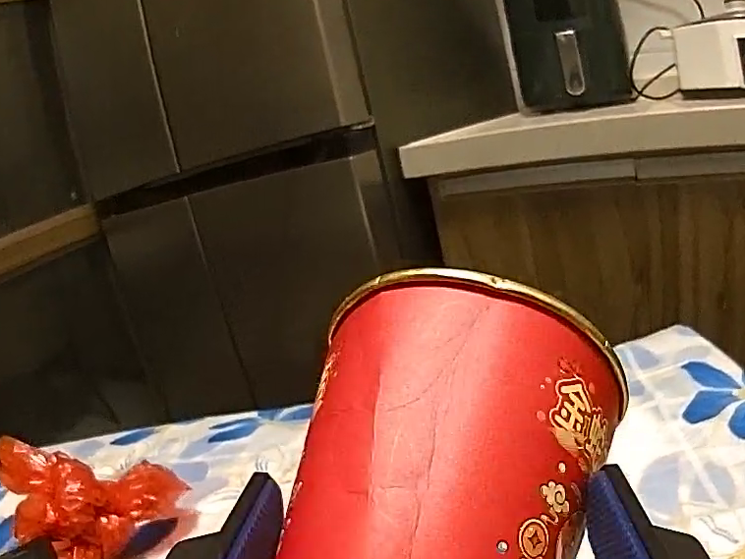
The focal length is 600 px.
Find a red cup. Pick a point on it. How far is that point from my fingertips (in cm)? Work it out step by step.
Where the fingertips would meet: pixel (439, 497), depth: about 12.9 cm
Red cup: pixel (442, 495), depth: about 9.7 cm
Forward = object depth - fingertip depth = 9.7 - 12.9 = -3.2 cm
Right of the fingertips: about 0.0 cm
Down from the fingertips: about -0.9 cm
Straight-line distance = sqrt(forward^2 + right^2 + down^2) = sqrt((-3.2)^2 + 0.0^2 + (-0.9)^2) = 3.3 cm
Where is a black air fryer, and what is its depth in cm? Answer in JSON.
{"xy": [565, 33], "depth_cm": 95.2}
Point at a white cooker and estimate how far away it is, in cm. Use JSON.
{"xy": [742, 53], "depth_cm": 79.1}
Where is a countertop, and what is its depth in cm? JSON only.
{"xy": [737, 127], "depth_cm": 65.1}
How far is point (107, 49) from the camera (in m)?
0.904
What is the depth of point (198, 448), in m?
0.431
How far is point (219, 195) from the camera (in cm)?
91.9
